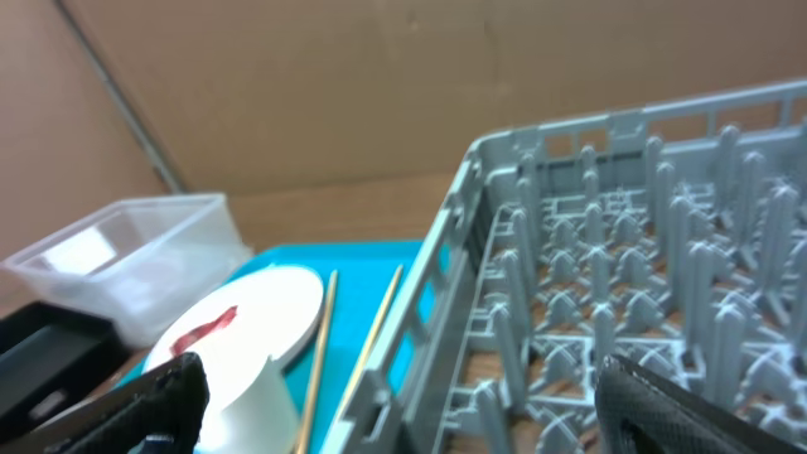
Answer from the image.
(1) How deep is the rack @ (605, 278) relative to the fingertips, in the gripper's pointing direction in metres? Roughly is fine. Just the number.
Solution: 0.14
(2) What distance is the chopsticks @ (319, 349) from the robot's fingertips in metres? Roughly is fine. Just the number.
Solution: 0.30
(3) Looking at the image, is the rack @ (605, 278) situated on the gripper's left or right?
Solution: right
(4) Which way should the end effector shift to line up with the plate @ (246, 320), left or right?
Solution: left
(5) Determine if the end effector, advanced 0.12 m along its pointing direction, would still be short of the plate @ (246, 320).
Solution: yep
